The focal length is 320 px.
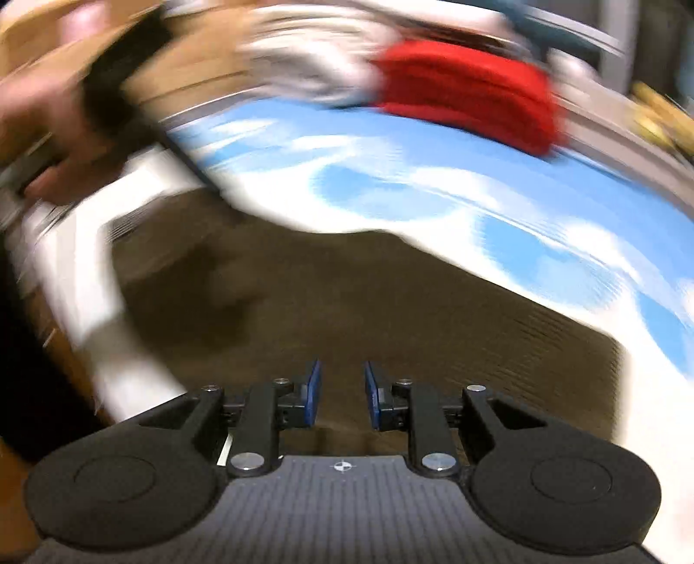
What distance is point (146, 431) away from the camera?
0.197 feet

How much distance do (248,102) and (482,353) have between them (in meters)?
1.28

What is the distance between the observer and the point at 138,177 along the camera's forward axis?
650 millimetres

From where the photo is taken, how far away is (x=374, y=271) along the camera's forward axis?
0.37 meters

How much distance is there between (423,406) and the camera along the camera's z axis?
8.3cm

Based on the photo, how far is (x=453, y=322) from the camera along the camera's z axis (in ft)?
1.08

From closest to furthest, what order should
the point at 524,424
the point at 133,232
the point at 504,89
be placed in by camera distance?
1. the point at 524,424
2. the point at 133,232
3. the point at 504,89

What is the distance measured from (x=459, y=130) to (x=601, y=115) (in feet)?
2.60

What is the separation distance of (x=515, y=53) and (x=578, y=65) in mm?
568

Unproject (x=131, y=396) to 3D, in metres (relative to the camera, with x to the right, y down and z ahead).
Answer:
(-0.224, 0.109, 0.274)

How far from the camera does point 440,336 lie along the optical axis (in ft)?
1.05

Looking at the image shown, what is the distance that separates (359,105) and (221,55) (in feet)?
2.19

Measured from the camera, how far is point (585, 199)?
0.64 m

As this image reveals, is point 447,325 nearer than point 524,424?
No

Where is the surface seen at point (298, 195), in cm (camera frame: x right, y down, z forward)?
(-8.8, -17.5, 57.2)

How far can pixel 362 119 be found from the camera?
0.92 metres

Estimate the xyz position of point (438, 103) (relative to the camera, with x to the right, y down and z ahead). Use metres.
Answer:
(0.283, -0.581, 0.868)

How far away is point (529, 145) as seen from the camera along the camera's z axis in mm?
794

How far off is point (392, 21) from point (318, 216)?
2.876ft

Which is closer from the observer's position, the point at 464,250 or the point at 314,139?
the point at 464,250

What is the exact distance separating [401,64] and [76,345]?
1051mm

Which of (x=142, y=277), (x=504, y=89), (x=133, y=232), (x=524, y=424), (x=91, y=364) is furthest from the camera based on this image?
(x=504, y=89)
